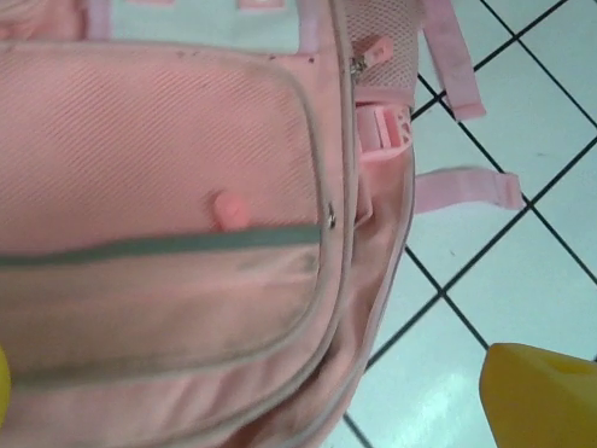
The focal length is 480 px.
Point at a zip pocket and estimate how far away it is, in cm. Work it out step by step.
Location: (95, 208)
Edges: (90, 44), (90, 372)
Size in the image = 372 - 44 = 328 px
Real size: about 14.3 cm
Depth = focal length * real size / size in the image = 480 * 14.3 / 328 = 20.9 cm
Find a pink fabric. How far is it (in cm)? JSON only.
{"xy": [440, 190], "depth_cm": 32.4}
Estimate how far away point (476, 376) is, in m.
0.29
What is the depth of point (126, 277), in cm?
19.5
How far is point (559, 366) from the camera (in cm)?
8.0
